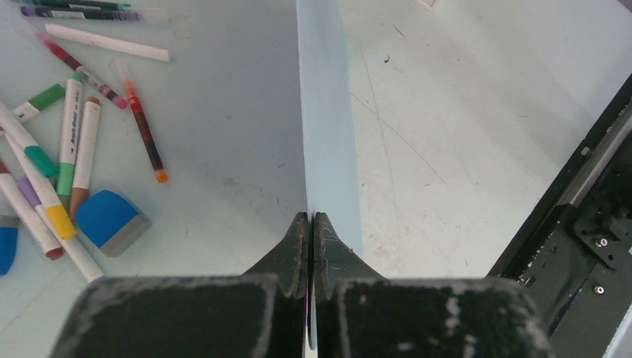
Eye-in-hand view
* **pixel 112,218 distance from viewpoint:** 28.3 centimeters
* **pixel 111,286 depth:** 3.5 centimeters
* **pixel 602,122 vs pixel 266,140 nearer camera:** pixel 266,140
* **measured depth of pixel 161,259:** 30.2 centimeters
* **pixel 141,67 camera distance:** 34.1 centimeters
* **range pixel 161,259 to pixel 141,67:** 20.3 centimeters
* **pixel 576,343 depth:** 34.2 centimeters
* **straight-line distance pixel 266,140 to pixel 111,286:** 31.6 centimeters
